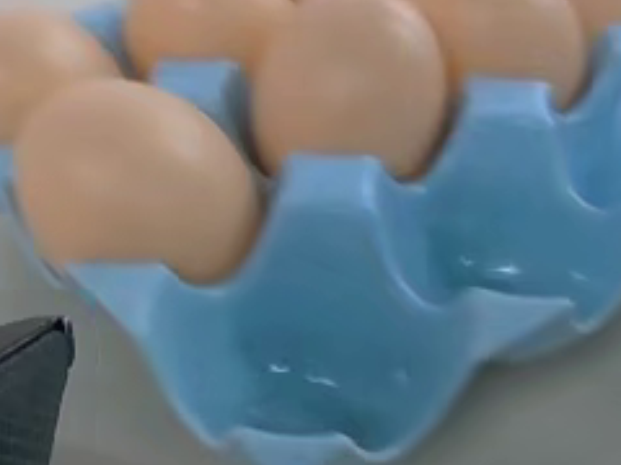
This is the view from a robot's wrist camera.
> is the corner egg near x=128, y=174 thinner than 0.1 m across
yes
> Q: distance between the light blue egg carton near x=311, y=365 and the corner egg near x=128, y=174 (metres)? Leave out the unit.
0.045
